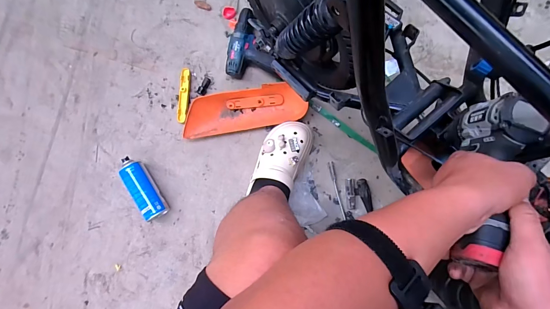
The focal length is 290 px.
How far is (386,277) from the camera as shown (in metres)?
0.206

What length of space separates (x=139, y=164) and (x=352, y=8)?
716 mm

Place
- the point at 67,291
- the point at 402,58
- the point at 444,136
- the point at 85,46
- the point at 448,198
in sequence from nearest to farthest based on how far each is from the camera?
the point at 448,198
the point at 444,136
the point at 402,58
the point at 67,291
the point at 85,46

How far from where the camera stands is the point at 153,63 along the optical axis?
0.861 meters

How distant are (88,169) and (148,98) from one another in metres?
0.265

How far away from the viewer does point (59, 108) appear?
2.846ft

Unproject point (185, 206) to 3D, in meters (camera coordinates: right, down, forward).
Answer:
(-0.249, 0.145, 0.811)

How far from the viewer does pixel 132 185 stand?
76.4 cm

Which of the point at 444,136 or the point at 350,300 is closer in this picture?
the point at 350,300

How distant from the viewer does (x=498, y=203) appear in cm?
27.0

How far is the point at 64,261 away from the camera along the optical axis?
0.808 meters

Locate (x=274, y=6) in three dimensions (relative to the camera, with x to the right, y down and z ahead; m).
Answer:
(-0.002, -0.304, 0.604)

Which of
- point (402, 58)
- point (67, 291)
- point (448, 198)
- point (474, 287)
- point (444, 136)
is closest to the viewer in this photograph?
point (448, 198)

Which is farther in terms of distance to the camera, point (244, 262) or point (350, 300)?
point (244, 262)

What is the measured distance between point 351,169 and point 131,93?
0.665 meters

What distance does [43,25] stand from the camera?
90.0cm

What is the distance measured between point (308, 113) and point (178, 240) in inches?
19.76

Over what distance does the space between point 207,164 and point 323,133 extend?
1.098 ft

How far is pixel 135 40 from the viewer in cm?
87.4

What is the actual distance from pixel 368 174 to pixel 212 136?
1.436 ft

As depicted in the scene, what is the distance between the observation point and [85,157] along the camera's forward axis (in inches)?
33.09

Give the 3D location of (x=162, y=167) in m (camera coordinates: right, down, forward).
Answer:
(-0.318, 0.036, 0.827)

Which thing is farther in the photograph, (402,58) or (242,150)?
(242,150)
